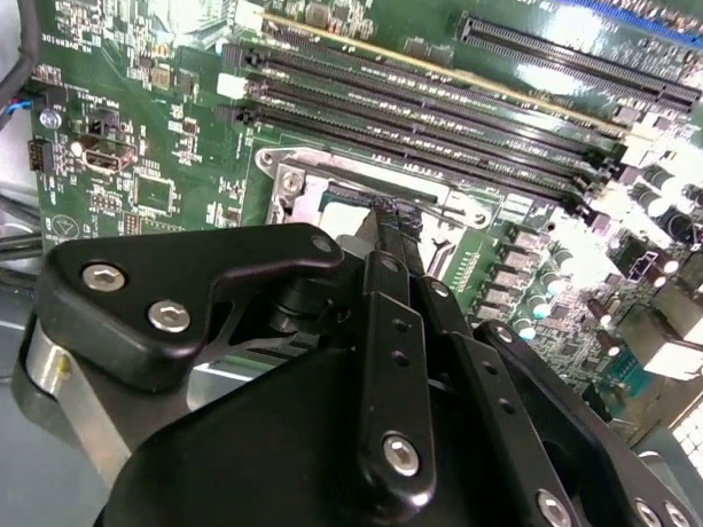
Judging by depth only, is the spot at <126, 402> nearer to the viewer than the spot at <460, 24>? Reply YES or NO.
YES.
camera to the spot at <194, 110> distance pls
178 millimetres.
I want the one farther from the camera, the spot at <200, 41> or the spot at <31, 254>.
The spot at <31, 254>.
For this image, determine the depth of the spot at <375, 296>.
98 millimetres.
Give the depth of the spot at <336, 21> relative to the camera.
159 millimetres.
